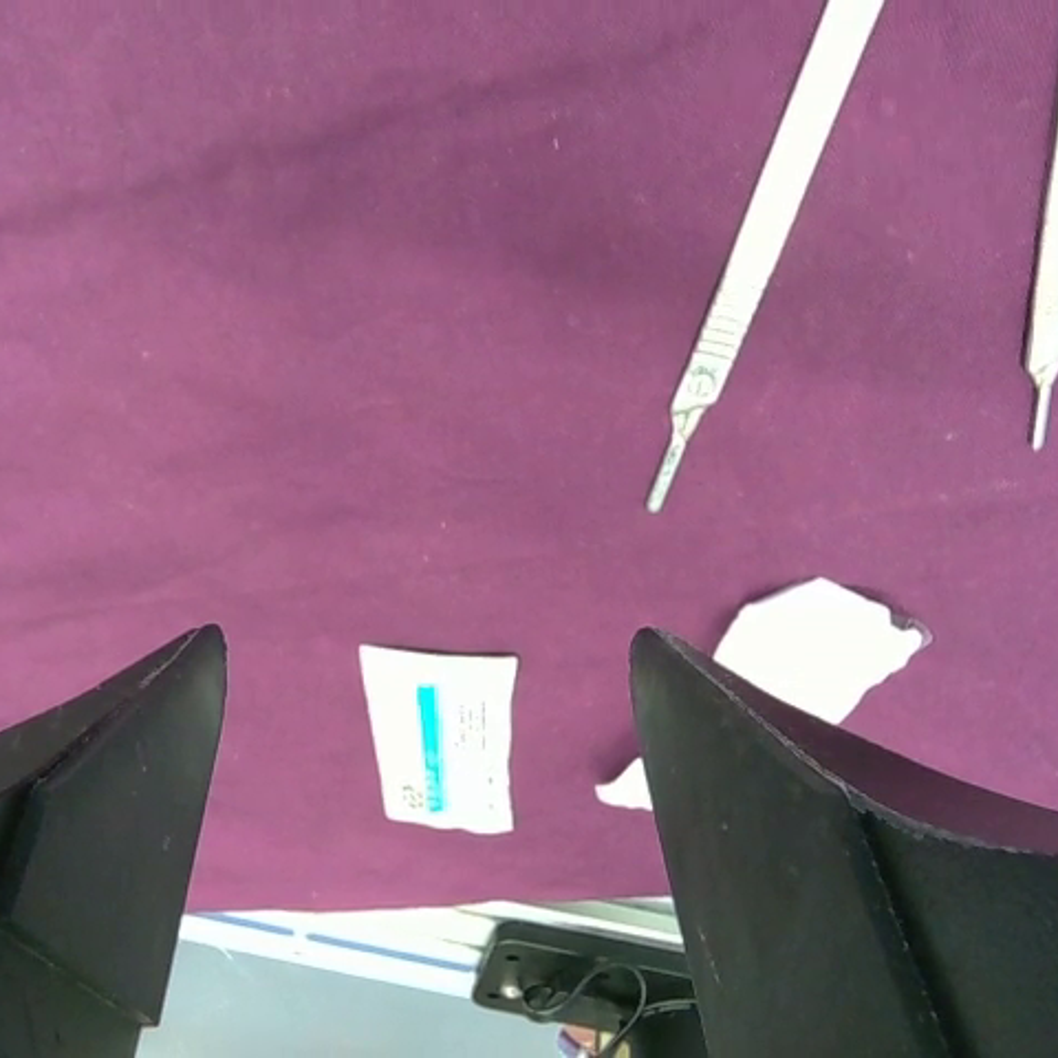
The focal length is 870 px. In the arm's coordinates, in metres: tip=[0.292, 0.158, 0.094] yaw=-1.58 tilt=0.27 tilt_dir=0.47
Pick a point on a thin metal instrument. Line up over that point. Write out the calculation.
Thin metal instrument: pixel (704, 369)
Where the gripper would land: (472, 414)
Error right in the image ≈ 0.053 m
Error up in the image ≈ 0.016 m
Image right, in the arm's axes = (cos(yaw), sin(yaw)) = (cos(-1.58), sin(-1.58)) = (-0.009, -1.000)
Image up, in the arm's axes = (-sin(yaw), cos(yaw)) = (1.000, -0.009)
Move = error right · image right + error up · image up = 0.053 · (-0.009, -1.000) + 0.016 · (1.000, -0.009) = (0.016, -0.053) m
New position = tip + move = (0.292, 0.158) + (0.016, -0.053) = (0.308, 0.105) m
Distance to move = √(0.016² + (-0.053)²) = 0.055 m
Lined up to begin with (within 0.02 m)? 0.055 ≥ 0.02, so no
